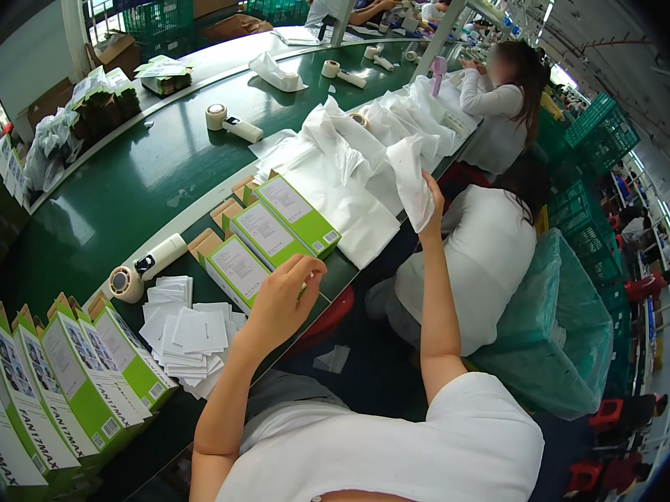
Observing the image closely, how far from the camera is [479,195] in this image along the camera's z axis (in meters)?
0.716

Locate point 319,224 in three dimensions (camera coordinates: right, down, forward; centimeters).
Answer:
(-2.7, -4.6, 44.5)

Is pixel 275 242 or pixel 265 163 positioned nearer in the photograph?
pixel 275 242

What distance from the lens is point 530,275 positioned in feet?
2.261

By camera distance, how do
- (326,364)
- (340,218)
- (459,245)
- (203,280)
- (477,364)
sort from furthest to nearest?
(326,364), (477,364), (459,245), (340,218), (203,280)

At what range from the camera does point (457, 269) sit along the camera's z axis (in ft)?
1.915

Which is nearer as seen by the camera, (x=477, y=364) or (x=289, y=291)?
(x=289, y=291)

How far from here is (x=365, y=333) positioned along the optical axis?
1157mm

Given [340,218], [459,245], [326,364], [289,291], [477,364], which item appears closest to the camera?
[289,291]

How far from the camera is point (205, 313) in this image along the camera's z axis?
1.220 ft

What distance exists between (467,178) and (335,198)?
1042mm

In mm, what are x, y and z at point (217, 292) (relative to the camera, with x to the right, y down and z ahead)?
(-201, 70, 405)

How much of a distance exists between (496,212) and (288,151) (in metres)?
0.587

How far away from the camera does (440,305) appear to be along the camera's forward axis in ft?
1.363

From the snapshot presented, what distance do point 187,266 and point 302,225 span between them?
0.729 feet

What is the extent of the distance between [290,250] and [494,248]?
50.2 cm

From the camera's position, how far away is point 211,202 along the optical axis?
47.3 cm

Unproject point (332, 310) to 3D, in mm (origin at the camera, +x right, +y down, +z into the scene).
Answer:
(-7, 189, 808)

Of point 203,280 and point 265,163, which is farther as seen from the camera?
point 265,163

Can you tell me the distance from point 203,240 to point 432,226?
41.7 cm

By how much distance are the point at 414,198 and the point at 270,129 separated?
421 millimetres

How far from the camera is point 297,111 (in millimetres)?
675

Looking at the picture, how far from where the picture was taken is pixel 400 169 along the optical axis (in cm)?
48.0
